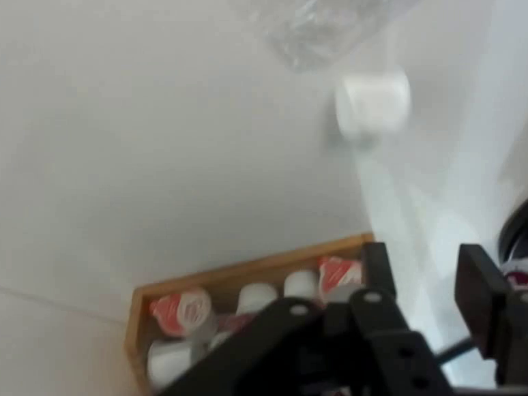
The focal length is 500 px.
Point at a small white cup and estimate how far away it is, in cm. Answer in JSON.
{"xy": [375, 105], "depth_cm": 26.0}
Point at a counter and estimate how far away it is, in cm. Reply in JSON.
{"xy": [63, 148], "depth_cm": 25.5}
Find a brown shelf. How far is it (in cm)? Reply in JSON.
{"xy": [259, 266], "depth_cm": 33.4}
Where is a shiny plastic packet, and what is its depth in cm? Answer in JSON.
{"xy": [331, 18], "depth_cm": 22.3}
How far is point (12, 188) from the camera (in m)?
0.269
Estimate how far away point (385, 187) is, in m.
0.305
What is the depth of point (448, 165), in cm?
29.9
